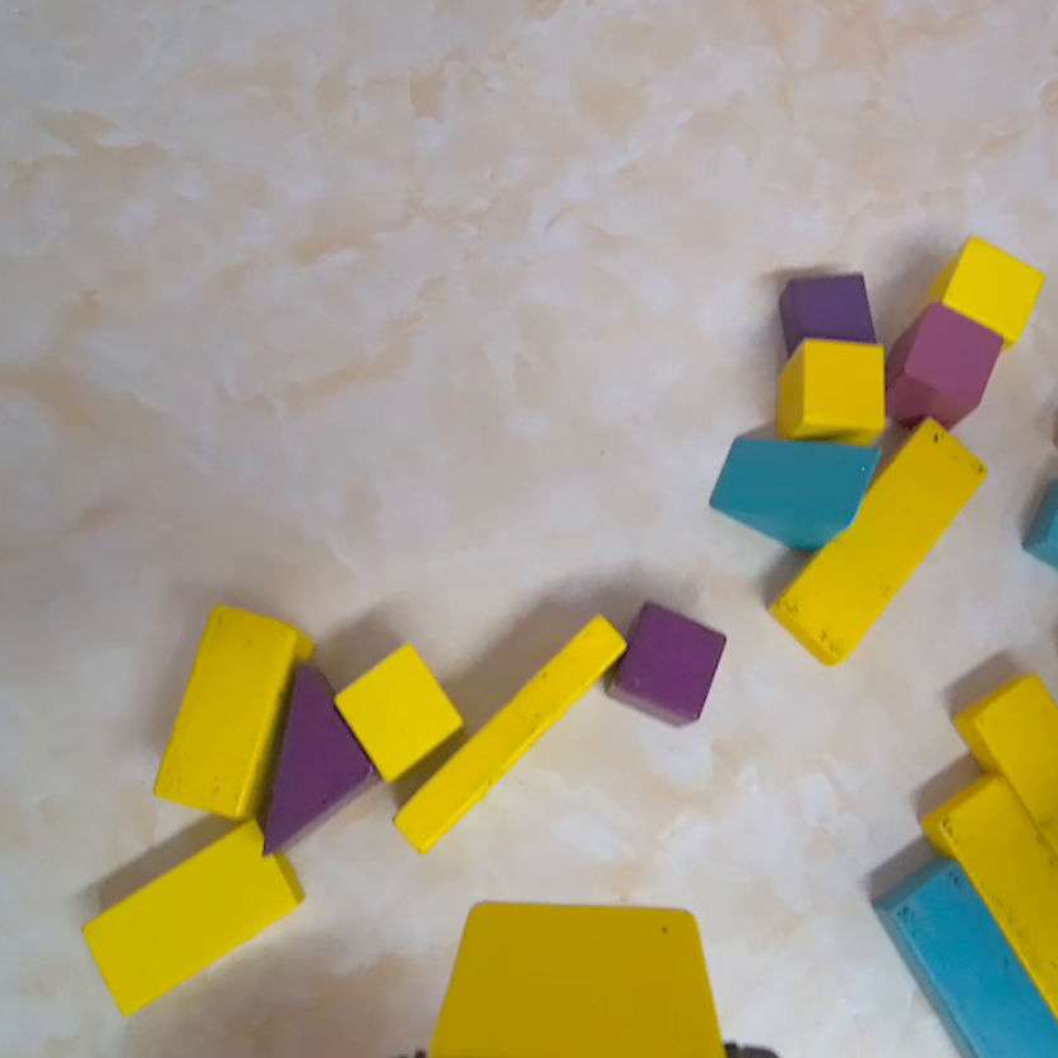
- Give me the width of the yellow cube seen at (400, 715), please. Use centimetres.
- Approx. 3 cm.
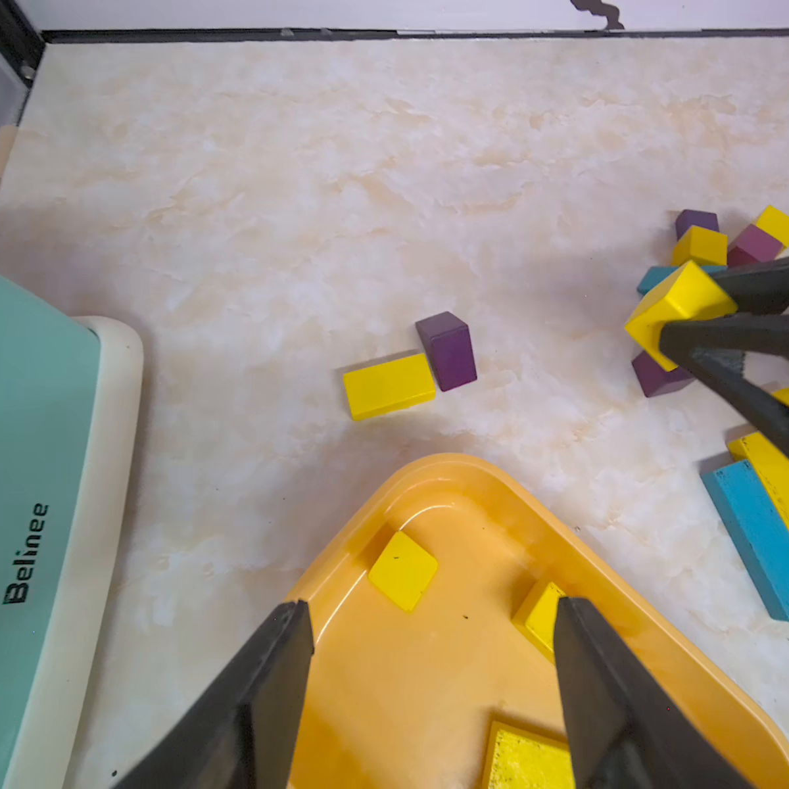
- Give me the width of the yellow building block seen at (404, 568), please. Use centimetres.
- Approx. 3 cm.
